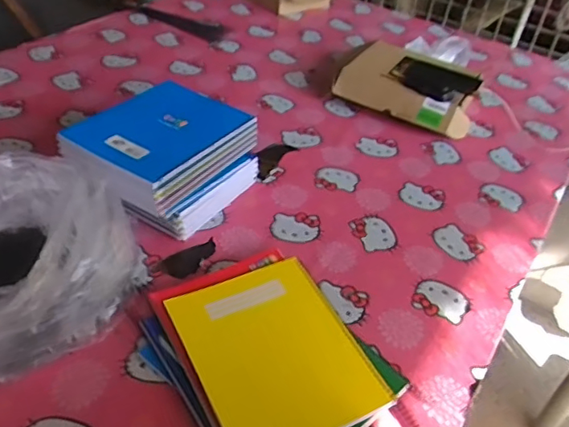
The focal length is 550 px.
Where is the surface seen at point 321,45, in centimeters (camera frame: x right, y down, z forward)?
(10.6, -47.7, 155.6)

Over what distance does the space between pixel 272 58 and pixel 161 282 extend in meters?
0.832

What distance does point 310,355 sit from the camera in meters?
0.696

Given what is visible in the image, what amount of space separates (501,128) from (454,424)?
84.6cm

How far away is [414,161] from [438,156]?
0.181 feet

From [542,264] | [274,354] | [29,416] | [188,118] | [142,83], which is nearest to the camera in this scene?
[29,416]

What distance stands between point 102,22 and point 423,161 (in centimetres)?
97.2

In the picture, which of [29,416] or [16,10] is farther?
[16,10]

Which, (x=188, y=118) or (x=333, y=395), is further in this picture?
(x=188, y=118)

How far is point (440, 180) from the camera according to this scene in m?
1.078

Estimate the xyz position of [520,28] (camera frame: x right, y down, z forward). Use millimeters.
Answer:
(836, -656, 1944)

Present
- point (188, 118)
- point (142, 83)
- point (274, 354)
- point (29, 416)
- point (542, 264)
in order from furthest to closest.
point (542, 264)
point (142, 83)
point (188, 118)
point (274, 354)
point (29, 416)

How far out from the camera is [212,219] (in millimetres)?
901

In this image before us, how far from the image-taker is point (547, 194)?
111.1cm

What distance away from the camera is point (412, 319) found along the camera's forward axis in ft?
2.616

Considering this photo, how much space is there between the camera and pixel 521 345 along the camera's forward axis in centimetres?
216.4

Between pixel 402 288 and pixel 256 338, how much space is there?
0.255 meters

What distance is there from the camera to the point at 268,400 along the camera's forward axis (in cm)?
67.4

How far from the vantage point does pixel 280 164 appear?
3.476 feet

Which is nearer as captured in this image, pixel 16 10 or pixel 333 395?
pixel 333 395

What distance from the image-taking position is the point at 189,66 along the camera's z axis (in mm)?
1348

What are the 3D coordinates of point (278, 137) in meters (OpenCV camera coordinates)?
(-0.012, -0.157, 1.134)

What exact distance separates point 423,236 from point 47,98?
0.835 m
